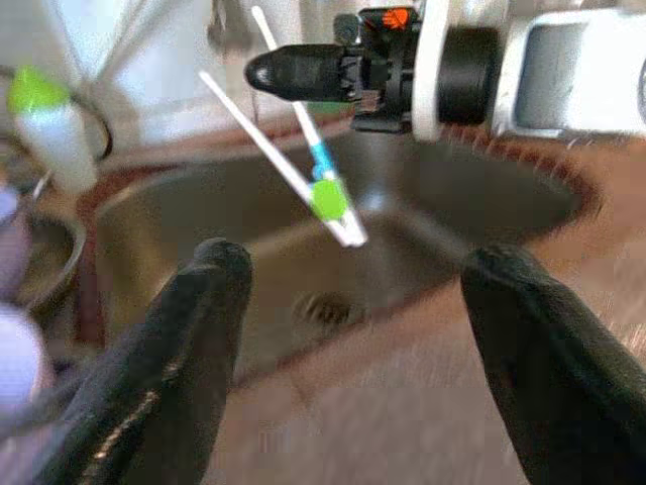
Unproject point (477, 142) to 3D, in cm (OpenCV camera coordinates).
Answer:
(17.1, -11.0, 45.5)

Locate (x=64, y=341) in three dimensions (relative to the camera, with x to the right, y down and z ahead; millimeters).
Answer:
(-153, 58, 237)

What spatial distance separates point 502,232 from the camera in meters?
0.454

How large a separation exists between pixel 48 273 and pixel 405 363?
23.2cm

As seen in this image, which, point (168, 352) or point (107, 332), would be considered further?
point (107, 332)

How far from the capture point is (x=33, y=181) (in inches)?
16.68

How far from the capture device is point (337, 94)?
225 millimetres

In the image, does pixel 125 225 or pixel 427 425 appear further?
pixel 125 225

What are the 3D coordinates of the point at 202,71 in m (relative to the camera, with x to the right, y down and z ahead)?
(-0.154, -0.212, 0.506)

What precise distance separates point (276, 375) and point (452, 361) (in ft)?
0.290

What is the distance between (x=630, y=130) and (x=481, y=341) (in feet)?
0.431

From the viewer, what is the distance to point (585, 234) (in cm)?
28.1

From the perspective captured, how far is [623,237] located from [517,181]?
0.157 m

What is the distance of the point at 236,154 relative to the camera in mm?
478

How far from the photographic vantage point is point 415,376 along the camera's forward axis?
195 millimetres

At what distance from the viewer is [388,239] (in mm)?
572

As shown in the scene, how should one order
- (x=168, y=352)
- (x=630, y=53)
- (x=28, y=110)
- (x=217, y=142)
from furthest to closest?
(x=217, y=142) > (x=28, y=110) > (x=630, y=53) > (x=168, y=352)

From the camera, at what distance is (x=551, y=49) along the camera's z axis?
0.171 meters

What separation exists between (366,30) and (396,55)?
0.021 m

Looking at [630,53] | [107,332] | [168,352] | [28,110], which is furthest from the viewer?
[28,110]

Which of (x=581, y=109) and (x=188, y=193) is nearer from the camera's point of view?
(x=581, y=109)

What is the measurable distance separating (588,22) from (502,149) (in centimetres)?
28.7

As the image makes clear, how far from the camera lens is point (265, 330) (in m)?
0.452
